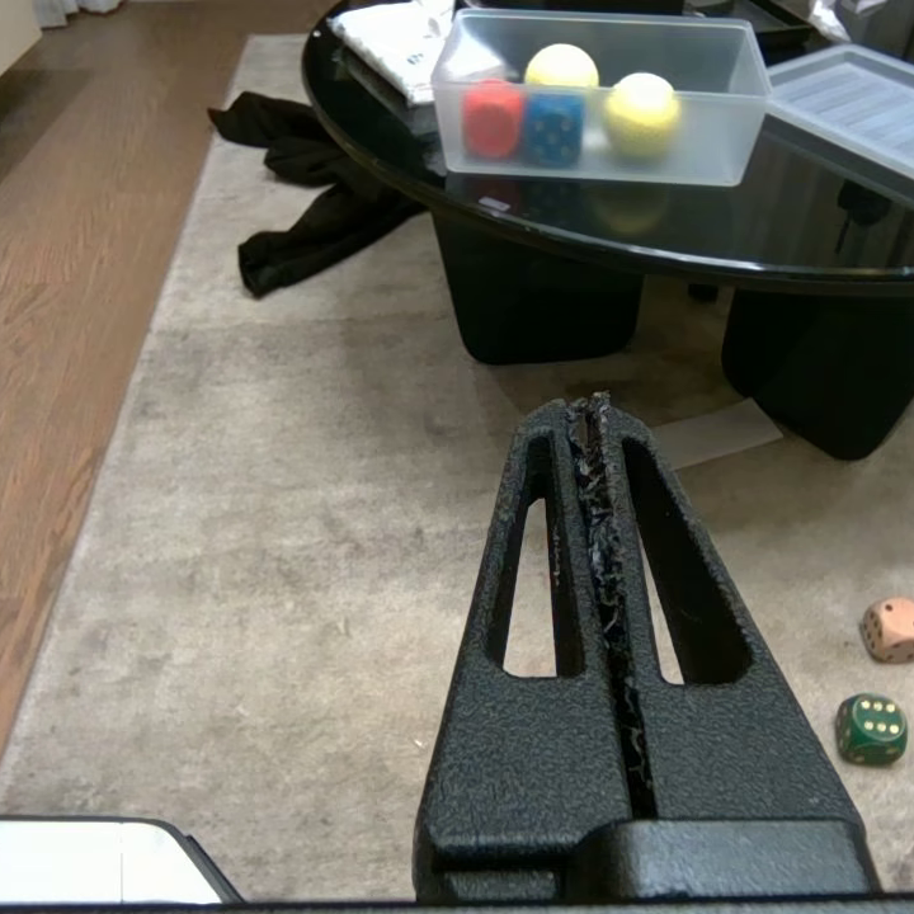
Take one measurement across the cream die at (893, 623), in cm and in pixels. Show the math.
True size ≈ 6.3 cm
Endpoints: (888, 600), (903, 662)
Size in the image = √((903 − 888)² + (662 − 600)²) = 64 px
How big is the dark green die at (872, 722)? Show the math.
True size ≈ 6.4 cm
Endpoints: (872, 693), (872, 766)
Size in the image = 766 − 693 = 73 px
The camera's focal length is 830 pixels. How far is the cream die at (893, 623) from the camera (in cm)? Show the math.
Distance = focal length × true size ÷ size in the image = 830 × 6.3 ÷ 64 = 81.7 cm
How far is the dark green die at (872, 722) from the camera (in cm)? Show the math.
Distance = focal length × true size ÷ size in the image = 830 × 6.4 ÷ 73 = 72.8 cm
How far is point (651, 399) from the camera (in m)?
1.10
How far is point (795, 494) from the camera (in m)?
0.98
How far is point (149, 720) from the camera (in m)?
0.77
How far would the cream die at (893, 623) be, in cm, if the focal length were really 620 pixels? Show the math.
Distance = focal length × true size ÷ size in the image = 620 × 6.3 ÷ 64 = 61.0 cm
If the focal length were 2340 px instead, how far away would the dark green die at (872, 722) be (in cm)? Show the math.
Distance = focal length × true size ÷ size in the image = 2340 × 6.4 ÷ 73 = 205.2 cm
